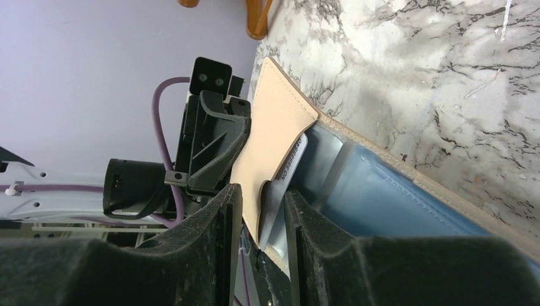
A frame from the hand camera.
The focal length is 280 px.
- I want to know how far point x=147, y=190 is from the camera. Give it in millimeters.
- It's about 283 mm away.
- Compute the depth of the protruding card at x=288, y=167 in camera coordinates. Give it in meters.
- It's 0.136 m away.
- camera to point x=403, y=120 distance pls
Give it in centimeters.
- 19.0 cm or so.
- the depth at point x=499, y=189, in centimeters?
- Close to 12.9 cm.
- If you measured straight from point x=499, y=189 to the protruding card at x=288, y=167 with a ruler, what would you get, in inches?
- Straight line: 3.9 in.
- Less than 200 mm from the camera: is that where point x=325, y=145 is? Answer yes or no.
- yes
